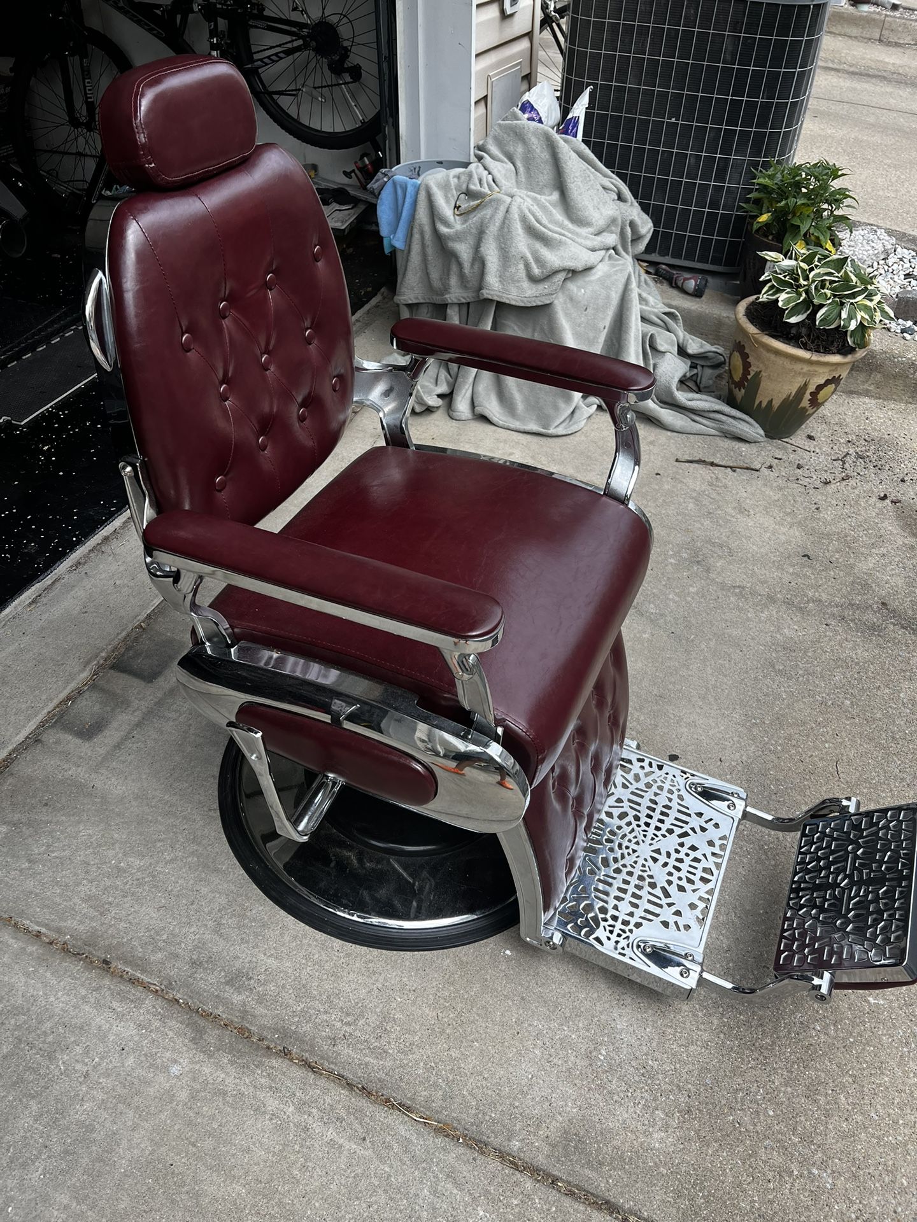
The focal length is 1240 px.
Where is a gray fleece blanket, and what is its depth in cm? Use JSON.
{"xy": [549, 282], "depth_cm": 305.8}
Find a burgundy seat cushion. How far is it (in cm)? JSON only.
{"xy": [478, 550], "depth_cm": 192.3}
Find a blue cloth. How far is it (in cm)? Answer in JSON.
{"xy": [397, 210], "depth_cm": 313.4}
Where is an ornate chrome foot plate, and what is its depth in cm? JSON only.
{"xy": [652, 874], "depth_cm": 206.6}
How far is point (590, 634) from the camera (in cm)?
186.6
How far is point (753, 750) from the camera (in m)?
2.34
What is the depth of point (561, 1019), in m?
1.96
